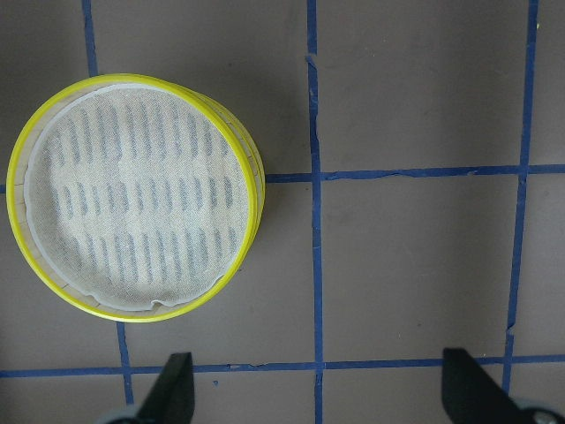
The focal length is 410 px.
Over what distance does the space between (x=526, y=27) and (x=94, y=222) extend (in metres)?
0.49

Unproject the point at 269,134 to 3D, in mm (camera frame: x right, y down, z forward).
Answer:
(-17, -87, 463)

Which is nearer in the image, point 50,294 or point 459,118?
point 459,118

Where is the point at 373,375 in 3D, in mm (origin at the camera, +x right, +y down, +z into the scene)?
(113, 206, 517)

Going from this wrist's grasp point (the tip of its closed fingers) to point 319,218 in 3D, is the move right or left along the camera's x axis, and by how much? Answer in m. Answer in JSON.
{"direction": "right", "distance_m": 0.029}

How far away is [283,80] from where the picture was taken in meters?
0.45

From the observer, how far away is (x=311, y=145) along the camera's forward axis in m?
0.46

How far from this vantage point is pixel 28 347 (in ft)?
1.70

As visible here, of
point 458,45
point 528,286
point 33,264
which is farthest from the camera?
point 528,286

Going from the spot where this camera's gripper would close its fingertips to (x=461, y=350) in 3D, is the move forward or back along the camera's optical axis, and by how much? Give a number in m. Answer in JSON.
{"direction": "back", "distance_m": 0.021}

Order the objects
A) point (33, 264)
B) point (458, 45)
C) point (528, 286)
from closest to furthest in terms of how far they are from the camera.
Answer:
point (33, 264) < point (458, 45) < point (528, 286)

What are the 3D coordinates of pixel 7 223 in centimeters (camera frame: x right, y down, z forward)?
(-33.0, 1.3, 48.7)

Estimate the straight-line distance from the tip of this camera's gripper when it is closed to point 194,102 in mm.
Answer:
242

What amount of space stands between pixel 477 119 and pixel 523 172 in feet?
0.27

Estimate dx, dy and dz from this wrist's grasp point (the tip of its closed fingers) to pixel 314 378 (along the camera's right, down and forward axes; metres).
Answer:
(0.027, 0.153, 0.359)

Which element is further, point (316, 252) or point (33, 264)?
point (316, 252)

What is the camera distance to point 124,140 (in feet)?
1.24

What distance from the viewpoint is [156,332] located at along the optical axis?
511 millimetres

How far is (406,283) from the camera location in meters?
0.49

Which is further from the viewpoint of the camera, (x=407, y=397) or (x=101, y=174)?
(x=407, y=397)

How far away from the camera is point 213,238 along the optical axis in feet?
1.29

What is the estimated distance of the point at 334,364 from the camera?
51.5 cm

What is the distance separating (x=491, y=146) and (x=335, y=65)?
7.77 inches

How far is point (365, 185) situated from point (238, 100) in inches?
6.81

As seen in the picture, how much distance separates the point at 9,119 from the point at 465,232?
54.1cm

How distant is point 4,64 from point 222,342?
405 mm

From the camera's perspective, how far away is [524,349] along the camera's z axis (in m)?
0.51
